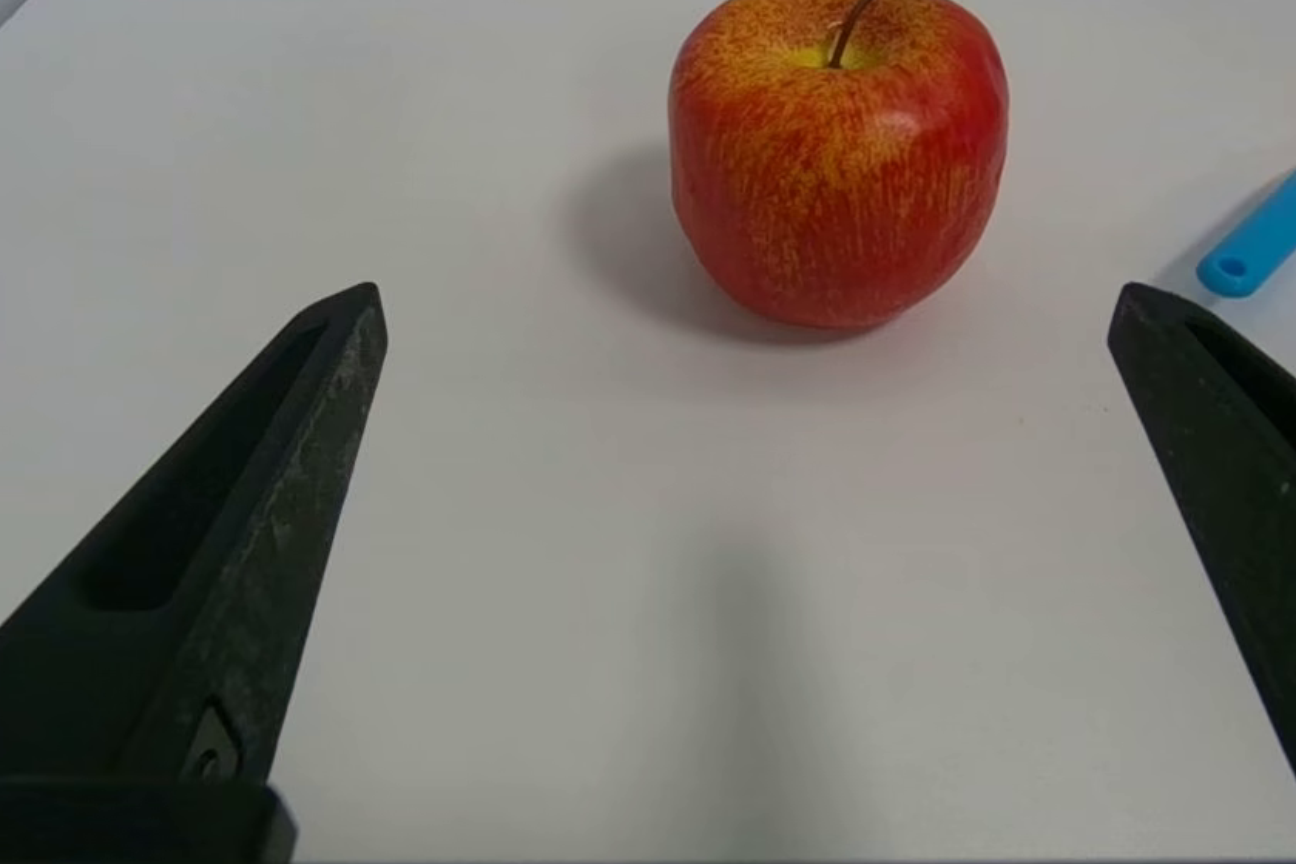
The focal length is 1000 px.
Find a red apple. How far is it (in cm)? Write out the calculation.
Pixel: (838, 153)
Edges: (671, 153), (1005, 153)
Apparent span = 1005 - 671 = 334 px
Real span ≈ 7.1 cm
Depth = focal length · real span / apparent span = 1000 · 7.1 / 334 = 21.3 cm
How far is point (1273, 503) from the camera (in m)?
0.090
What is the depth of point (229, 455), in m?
0.091
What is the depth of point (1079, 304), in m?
0.253
